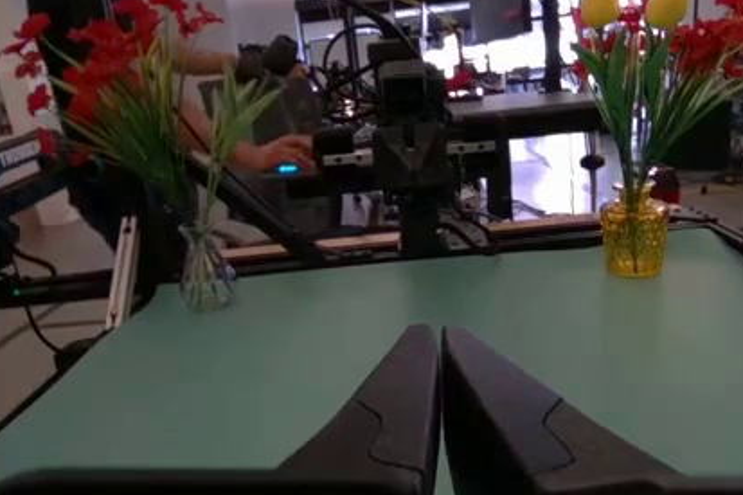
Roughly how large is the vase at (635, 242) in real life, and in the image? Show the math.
True size: about 8.3 cm
Edge pixels: (635, 200), (635, 276)
Apparent size = 276 - 200 = 76 px
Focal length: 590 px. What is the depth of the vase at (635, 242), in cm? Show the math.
Depth = focal length * true size / apparent size = 590 * 8.3 / 76 = 64.4 cm
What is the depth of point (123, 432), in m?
0.457
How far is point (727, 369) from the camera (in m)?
0.445
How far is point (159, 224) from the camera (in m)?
0.771
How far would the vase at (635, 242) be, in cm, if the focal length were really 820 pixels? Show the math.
Depth = focal length * true size / apparent size = 820 * 8.3 / 76 = 89.6 cm
